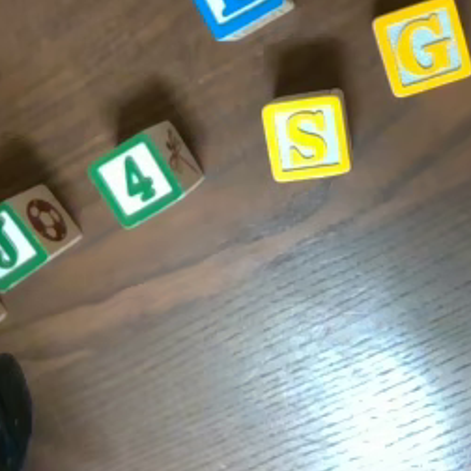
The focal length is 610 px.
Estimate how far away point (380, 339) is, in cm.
27.6
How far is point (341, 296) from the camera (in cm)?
27.3
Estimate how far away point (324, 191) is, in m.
0.264
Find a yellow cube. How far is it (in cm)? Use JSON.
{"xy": [421, 32], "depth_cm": 21.7}
